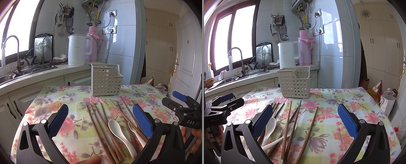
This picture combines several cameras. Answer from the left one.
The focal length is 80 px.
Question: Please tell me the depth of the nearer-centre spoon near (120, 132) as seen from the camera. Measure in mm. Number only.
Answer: 192

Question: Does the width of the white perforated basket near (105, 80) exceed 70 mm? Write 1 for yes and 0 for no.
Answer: 1

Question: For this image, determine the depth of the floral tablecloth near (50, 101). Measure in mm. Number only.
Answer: 304

